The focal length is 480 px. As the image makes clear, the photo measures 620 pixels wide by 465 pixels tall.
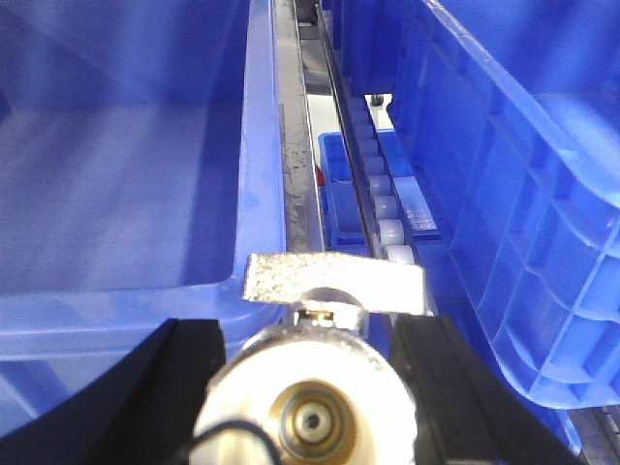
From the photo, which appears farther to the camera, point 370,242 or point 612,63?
point 612,63

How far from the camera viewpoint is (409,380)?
91 mm

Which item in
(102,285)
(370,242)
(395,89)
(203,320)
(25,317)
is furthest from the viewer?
(395,89)

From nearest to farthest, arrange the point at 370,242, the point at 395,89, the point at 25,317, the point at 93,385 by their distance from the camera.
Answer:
1. the point at 93,385
2. the point at 25,317
3. the point at 370,242
4. the point at 395,89

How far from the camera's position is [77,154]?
0.512 metres

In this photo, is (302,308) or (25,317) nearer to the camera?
(302,308)

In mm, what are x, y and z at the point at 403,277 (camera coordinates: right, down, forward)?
(27, 17, 124)

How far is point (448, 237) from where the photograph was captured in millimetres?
401

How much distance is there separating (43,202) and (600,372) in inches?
18.31

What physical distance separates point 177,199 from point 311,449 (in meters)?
0.393

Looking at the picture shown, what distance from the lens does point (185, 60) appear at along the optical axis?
548 mm

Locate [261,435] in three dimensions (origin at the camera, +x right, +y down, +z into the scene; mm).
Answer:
(-7, 39, 84)

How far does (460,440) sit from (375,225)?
405mm

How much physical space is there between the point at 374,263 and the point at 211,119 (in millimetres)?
461

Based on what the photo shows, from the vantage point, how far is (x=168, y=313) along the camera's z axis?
158mm

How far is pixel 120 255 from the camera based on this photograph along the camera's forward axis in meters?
0.405

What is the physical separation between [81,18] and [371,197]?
0.372 m

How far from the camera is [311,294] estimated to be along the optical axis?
11.9 cm

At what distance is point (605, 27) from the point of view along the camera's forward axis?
563 millimetres

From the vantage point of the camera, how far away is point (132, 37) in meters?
0.536

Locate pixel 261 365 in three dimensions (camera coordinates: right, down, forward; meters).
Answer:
(-0.007, 0.029, 0.091)

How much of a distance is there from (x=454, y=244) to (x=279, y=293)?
30.4cm

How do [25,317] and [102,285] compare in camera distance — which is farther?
[102,285]
